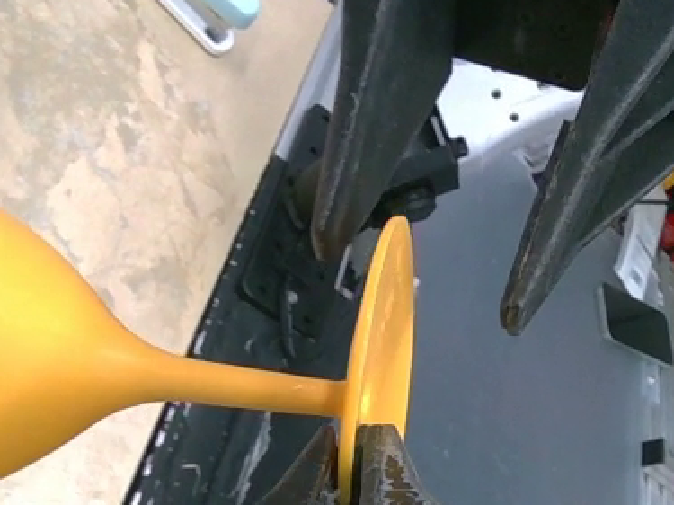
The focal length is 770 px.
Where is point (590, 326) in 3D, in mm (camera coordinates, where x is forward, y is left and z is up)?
(813, -275, -79)

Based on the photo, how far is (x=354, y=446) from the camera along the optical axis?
0.130 m

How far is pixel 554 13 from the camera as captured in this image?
0.625ft

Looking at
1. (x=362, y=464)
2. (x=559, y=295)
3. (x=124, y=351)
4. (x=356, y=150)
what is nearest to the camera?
(x=362, y=464)

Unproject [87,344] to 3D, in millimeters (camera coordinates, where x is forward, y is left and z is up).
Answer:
(146, 46, -17)

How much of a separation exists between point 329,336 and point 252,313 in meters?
0.066

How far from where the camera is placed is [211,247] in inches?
21.26

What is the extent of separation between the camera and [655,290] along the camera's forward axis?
0.955 m

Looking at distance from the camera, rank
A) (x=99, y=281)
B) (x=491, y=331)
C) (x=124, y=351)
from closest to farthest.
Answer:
(x=124, y=351) < (x=99, y=281) < (x=491, y=331)

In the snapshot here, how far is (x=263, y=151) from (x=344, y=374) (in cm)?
18.1

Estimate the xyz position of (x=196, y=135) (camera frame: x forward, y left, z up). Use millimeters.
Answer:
(567, 98, 82)

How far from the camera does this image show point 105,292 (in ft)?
1.553

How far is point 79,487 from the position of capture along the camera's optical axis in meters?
0.419

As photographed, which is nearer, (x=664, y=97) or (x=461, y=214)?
(x=664, y=97)

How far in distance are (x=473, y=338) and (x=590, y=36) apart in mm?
508

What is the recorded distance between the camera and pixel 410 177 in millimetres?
483

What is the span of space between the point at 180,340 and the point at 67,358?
1.172 ft

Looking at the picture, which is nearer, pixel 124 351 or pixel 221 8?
pixel 124 351

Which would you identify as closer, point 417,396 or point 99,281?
point 99,281

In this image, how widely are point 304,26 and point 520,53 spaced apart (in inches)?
20.53

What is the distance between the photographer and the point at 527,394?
2.290ft

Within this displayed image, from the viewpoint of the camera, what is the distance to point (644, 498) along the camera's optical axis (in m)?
0.764

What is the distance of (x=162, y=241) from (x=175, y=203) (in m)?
0.032
